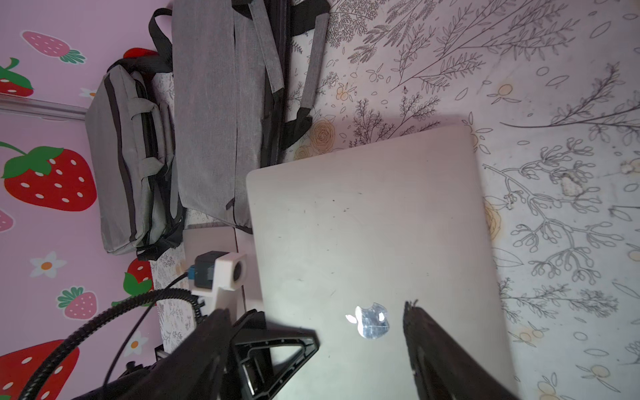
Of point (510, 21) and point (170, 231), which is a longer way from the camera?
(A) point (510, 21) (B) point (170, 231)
(B)
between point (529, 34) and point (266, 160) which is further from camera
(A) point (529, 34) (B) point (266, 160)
(B)
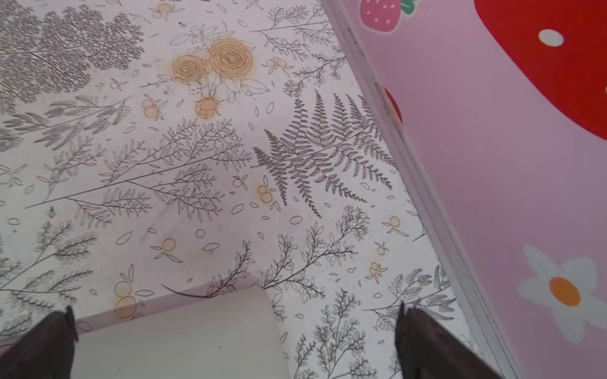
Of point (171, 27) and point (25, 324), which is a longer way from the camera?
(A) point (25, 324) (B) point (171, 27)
(B)
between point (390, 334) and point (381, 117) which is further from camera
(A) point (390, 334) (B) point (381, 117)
(B)
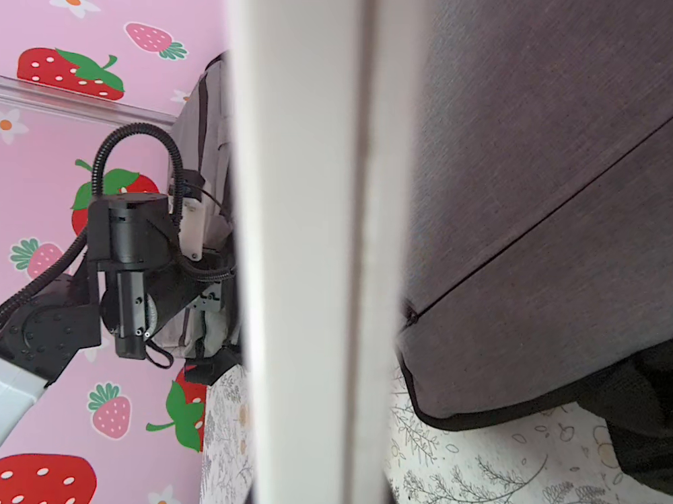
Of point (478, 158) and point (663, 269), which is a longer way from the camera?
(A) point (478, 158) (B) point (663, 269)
(A)
